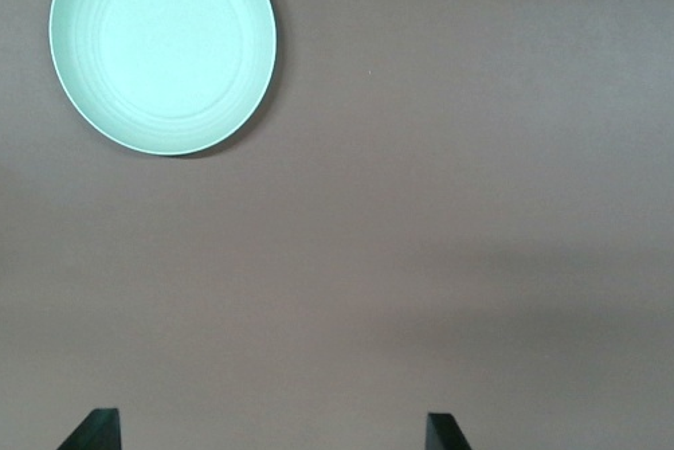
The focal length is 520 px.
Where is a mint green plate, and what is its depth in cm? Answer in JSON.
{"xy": [164, 23], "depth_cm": 53.2}
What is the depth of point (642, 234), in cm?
55.9
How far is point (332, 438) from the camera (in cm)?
61.7
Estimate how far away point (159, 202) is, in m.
0.570
